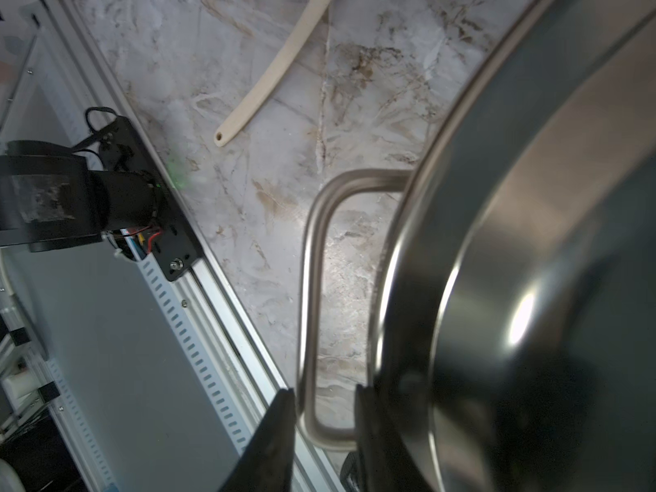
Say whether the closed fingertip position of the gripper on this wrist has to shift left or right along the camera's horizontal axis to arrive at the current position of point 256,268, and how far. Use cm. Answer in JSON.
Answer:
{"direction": "left", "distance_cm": 8.1}

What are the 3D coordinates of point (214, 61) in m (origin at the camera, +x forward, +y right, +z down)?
(0.289, -0.120, -0.181)

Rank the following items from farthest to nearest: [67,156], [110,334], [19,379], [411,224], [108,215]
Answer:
[19,379]
[110,334]
[108,215]
[67,156]
[411,224]

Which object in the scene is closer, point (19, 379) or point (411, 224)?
point (411, 224)

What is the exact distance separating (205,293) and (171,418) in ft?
0.689

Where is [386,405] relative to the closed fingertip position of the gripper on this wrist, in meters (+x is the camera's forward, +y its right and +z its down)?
(-0.012, 0.017, -0.005)

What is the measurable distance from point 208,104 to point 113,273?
28.6 centimetres

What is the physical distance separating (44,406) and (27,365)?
0.088m

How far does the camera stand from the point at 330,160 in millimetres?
260

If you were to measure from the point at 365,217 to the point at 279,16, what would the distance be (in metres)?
0.192

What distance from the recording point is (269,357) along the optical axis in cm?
32.7

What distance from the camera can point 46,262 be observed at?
480 mm

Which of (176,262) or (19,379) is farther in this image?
(19,379)

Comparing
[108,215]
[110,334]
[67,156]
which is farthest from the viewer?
[110,334]

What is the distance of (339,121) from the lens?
0.823ft

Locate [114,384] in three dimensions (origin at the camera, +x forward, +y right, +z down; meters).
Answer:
(0.458, -0.356, 0.214)

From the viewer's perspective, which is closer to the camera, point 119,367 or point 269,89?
point 269,89

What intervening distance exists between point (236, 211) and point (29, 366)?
0.631 meters

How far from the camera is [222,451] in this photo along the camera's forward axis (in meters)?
0.381

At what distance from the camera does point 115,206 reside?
29.5cm

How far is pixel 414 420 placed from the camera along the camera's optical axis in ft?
0.290

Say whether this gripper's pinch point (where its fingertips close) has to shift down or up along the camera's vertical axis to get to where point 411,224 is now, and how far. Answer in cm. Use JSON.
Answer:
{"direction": "up", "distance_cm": 5.5}

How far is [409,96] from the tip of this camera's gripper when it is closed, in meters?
0.221

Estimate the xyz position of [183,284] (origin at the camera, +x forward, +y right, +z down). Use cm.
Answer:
(35.5, -18.6, 4.6)

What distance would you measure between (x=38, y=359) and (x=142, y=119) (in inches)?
21.11

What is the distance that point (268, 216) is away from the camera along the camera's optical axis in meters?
0.295

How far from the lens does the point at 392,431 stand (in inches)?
2.83
